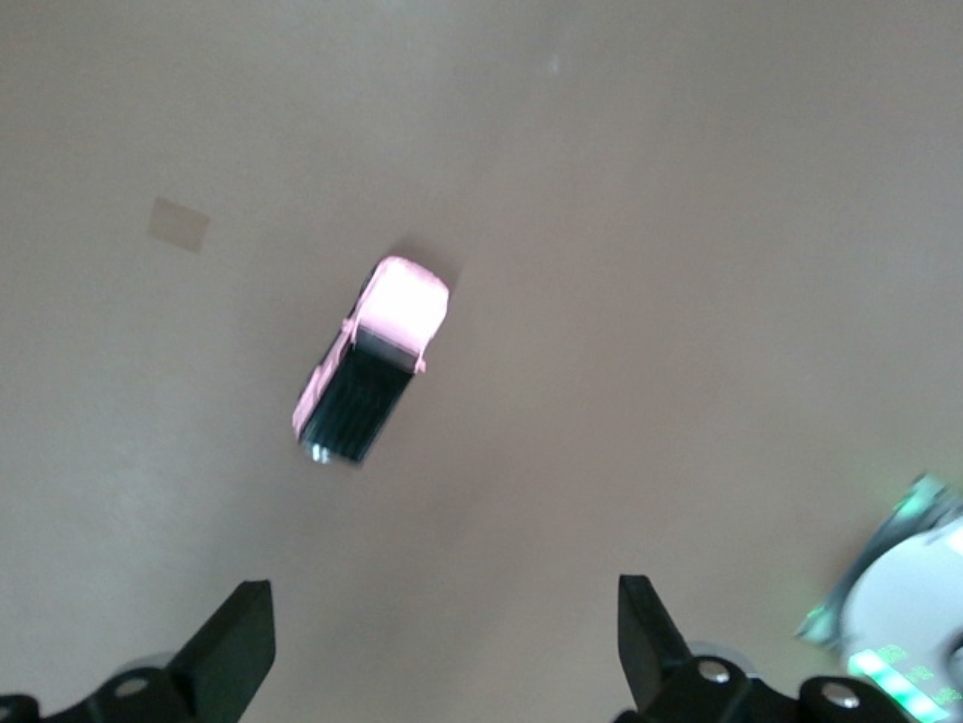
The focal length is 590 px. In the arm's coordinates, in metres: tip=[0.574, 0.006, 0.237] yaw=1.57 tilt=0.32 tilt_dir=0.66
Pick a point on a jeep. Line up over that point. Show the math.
Jeep: at (372, 377)
Spot straight below the gripper: (401, 367)
Offset right in the image ≈ -0.018 m
Offset up in the image ≈ -0.004 m
Image right, in the arm's axes = (cos(yaw), sin(yaw)) = (cos(1.57), sin(1.57)) = (0.001, 1.000)
Image up, in the arm's axes = (-sin(yaw), cos(yaw)) = (-1.000, 0.001)
Move = offset right × image right + offset up × image up = -0.018 × (0.001, 1.000) + (-0.004) × (-1.000, 0.001) = (0.004, -0.018) m
New position = tip + move = (0.574, 0.006) + (0.004, -0.018) = (0.578, -0.012) m
Length of the move = √(0.004² + (-0.018)²) = 0.018 m
Lined up before the move (within 0.02 m)? 0.018 < 0.02, so yes
